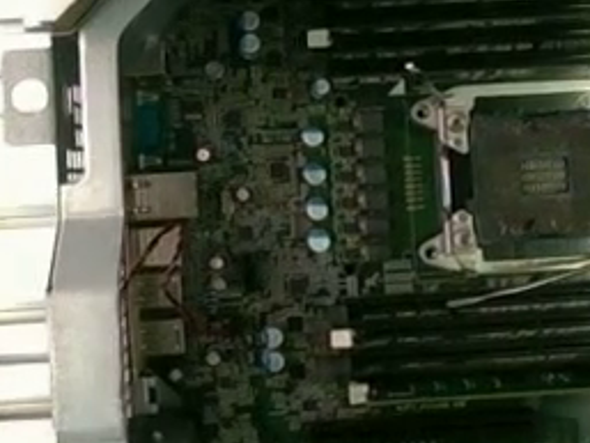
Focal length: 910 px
**I'm wondering how far the spot at pixel (308, 173) is from the spot at pixel (375, 17). Use centimetres.**
6.8

**Could you tell me how far apart the spot at pixel (306, 177) and the spot at pixel (398, 10) really are? Use centimetres.**
7.6

**Camera distance of the spot at pixel (99, 386)? Use centimetres.**
21.1

**Which of the two, the spot at pixel (375, 17) or the spot at pixel (60, 56), is further from the camera?**
spot at pixel (375, 17)

**Looking at this photo, what's the depth of the spot at pixel (398, 10)? Use centimetres.**
35.9

**From the viewpoint of this shot, is the spot at pixel (306, 177) under 30 centimeters away? Write 1 for yes and 0 for no.**
0

